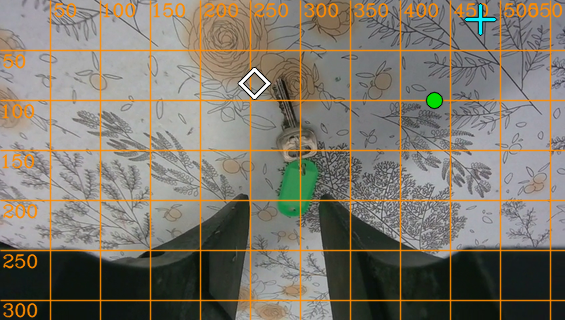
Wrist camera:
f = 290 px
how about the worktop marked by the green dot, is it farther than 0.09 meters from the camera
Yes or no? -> yes
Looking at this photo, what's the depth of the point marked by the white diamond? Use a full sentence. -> The range from the camera to the point marked by the white diamond is 0.163 meters.
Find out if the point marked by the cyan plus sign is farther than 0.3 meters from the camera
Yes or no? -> no
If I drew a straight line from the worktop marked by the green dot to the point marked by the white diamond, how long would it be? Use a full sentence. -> The straight-line distance between the worktop marked by the green dot and the point marked by the white diamond is 0.107 meters.
